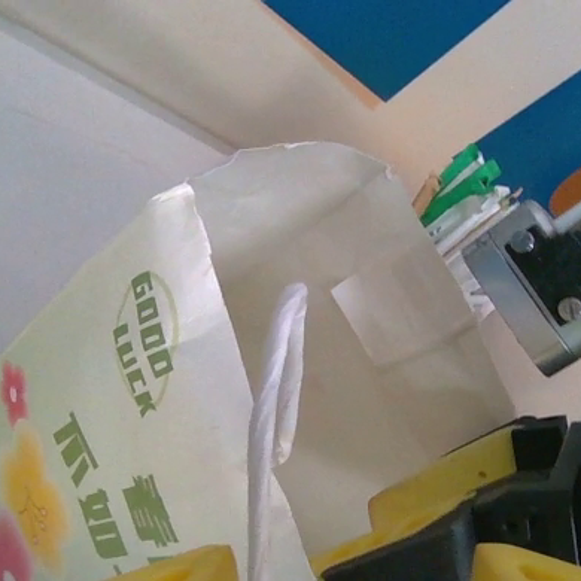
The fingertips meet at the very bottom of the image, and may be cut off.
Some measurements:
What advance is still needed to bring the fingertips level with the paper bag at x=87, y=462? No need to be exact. 3 inches
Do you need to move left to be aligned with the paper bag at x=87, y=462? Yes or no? yes
